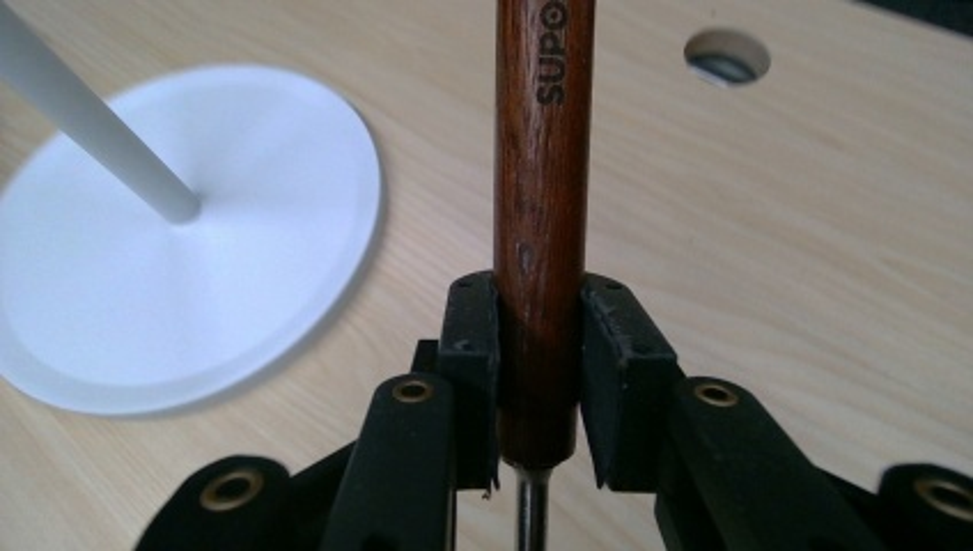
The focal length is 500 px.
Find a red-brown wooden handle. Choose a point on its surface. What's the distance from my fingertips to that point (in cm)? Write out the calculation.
Where the fingertips would meet: at (525, 304), depth ≈ 11.2 cm
Red-brown wooden handle: at (545, 28), depth ≈ 7.7 cm
Ahead = object depth − fingertip depth = 7.7 − 11.2 = -3.5 cm
Right of the fingertips ≈ 0.0 cm
Down from the fingertips ≈ -4.5 cm
Distance = √(ahead² + right² + down²) = √((-3.5)² + 0.0² + (-4.5)²) = 5.7 cm
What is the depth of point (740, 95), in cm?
27.5
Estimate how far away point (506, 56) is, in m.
0.08
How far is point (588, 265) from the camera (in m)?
0.24
